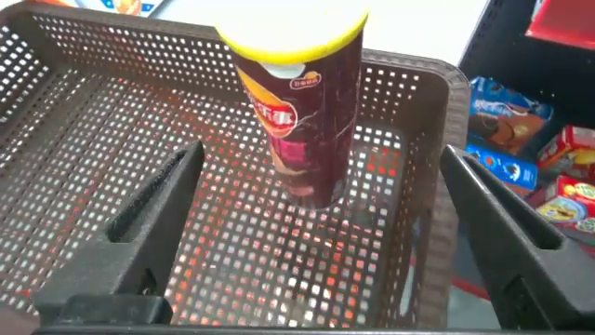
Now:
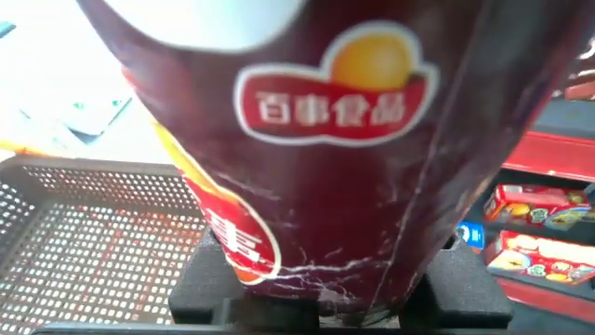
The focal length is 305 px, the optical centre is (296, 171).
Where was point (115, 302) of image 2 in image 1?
[125, 173]
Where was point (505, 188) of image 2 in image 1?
[575, 130]
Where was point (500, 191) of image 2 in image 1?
[568, 133]
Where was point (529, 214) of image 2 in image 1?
[593, 164]
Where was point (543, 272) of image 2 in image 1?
[594, 227]
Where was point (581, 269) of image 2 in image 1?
out of view
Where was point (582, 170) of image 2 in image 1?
out of view
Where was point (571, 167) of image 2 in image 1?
out of view
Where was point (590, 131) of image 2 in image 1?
out of view
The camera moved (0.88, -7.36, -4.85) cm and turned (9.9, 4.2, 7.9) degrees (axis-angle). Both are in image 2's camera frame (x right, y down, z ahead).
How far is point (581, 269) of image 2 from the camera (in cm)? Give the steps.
Match in image 1: out of view, so can't triangulate
Depth ≈ 52.6 cm
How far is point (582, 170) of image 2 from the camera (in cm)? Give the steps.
Match in image 1: out of view, so can't triangulate
Depth ≈ 28.9 cm
